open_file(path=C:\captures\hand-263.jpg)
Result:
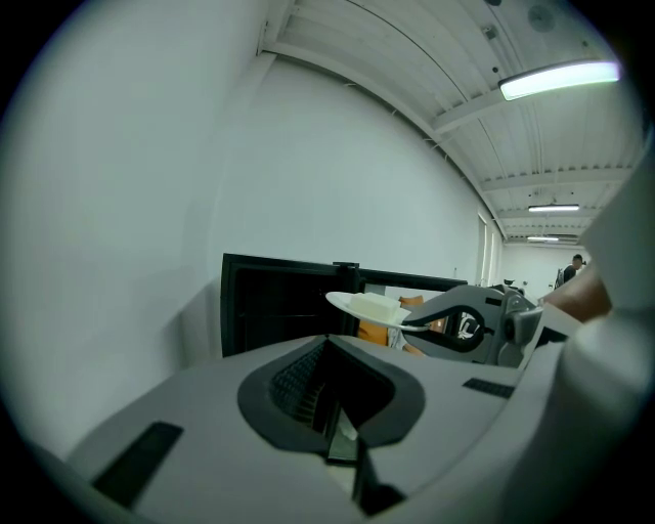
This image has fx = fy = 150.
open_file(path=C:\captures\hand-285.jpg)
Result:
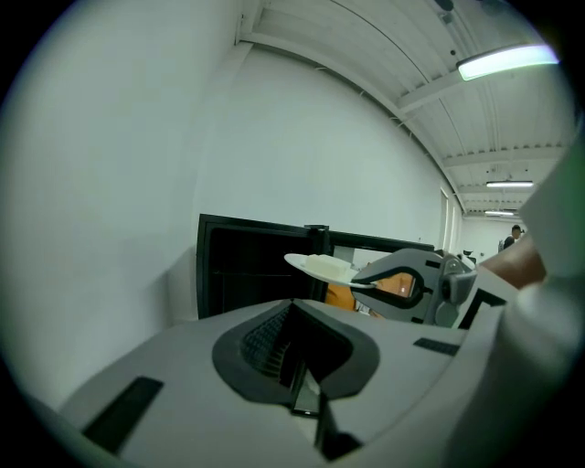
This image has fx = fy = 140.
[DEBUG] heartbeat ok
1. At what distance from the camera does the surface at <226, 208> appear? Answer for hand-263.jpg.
0.708m
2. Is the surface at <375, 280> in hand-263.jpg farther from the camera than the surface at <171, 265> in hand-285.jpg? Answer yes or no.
no
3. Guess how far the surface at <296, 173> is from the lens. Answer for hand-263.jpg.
0.856m
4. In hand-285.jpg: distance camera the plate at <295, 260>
0.217m
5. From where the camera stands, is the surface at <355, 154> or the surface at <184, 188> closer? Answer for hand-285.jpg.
the surface at <184, 188>
